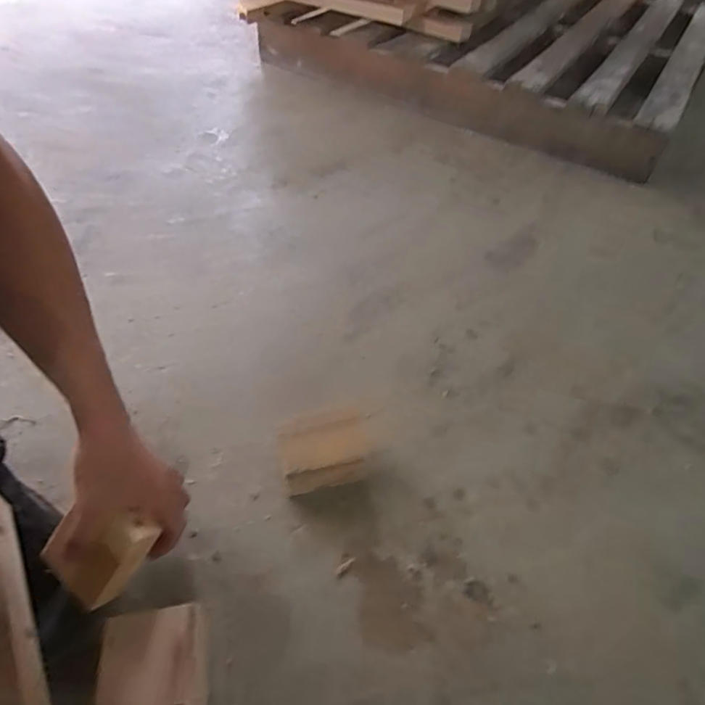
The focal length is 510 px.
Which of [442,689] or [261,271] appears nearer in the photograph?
[442,689]

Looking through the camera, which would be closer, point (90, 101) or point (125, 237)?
point (125, 237)

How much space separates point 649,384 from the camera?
0.680 metres

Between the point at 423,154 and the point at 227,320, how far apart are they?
1.930 feet

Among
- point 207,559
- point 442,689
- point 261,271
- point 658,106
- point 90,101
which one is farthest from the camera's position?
point 90,101

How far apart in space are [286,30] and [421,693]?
4.581 ft

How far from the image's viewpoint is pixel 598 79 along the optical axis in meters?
1.046

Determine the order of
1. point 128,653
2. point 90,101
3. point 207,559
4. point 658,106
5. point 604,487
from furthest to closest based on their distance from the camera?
point 90,101
point 658,106
point 604,487
point 207,559
point 128,653

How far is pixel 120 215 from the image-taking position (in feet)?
2.884

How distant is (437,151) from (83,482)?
924 millimetres

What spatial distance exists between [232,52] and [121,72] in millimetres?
317

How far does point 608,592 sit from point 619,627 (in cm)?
3.1

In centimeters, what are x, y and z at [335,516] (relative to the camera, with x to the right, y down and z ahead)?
(-1.8, 17.6, 54.5)

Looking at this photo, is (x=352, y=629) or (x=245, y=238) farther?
(x=245, y=238)

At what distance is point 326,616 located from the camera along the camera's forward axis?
1.578 feet

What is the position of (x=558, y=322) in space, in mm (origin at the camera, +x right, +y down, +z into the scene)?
(305, -44, 751)

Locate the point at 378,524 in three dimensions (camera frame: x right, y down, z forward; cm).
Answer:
(2.8, 18.4, 54.3)

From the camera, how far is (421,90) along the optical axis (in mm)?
1127

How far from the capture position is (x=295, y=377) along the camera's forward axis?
665mm

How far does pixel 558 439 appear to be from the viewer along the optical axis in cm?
63.1

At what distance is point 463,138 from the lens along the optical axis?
3.645ft

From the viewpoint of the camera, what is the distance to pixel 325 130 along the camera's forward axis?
1.107m

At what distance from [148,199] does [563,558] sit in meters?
0.852
